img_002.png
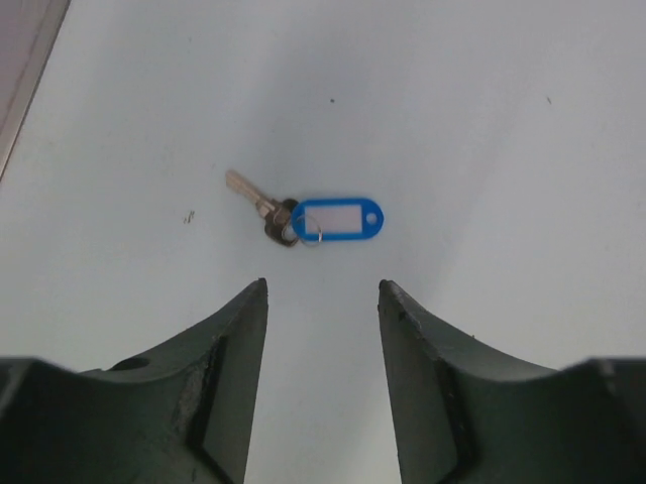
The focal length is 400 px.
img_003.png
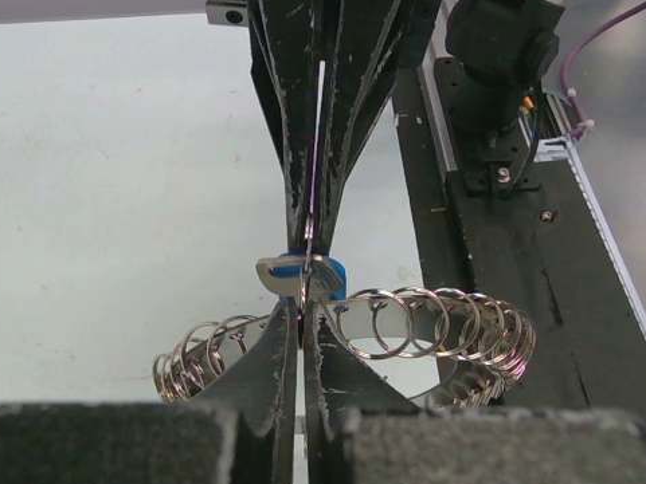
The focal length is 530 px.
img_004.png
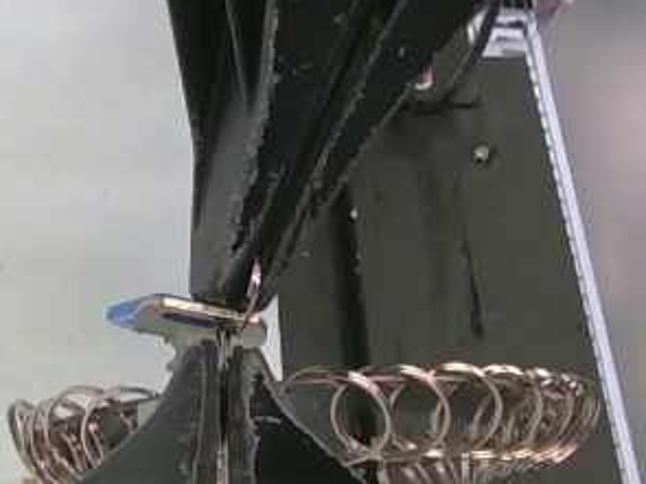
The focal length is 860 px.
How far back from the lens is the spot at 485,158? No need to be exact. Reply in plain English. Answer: I'd say 0.48 metres.
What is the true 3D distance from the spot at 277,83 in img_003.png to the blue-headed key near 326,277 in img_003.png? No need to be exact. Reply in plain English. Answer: Approximately 0.06 metres.
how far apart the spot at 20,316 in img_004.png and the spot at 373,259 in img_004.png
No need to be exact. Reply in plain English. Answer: Around 0.18 metres.
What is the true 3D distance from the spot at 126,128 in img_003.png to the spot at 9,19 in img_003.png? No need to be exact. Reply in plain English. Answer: ~0.37 metres
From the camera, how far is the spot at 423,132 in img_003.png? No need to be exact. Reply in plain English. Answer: The camera is 0.55 metres from the spot at 423,132 in img_003.png.
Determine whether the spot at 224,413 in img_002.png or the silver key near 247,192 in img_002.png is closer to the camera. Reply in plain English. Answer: The closer one is the spot at 224,413 in img_002.png.
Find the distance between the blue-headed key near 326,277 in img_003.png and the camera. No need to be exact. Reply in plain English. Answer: 0.16 metres from the camera.
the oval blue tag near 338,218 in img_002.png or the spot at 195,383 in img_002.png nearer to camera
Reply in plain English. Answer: The spot at 195,383 in img_002.png is closer to the camera.
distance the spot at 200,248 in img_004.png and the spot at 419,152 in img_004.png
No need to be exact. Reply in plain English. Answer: approx 0.33 metres
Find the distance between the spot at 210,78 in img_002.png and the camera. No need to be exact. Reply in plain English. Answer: About 0.21 metres.
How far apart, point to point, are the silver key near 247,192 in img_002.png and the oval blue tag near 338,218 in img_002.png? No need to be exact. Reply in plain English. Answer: Looks like 0.05 metres.
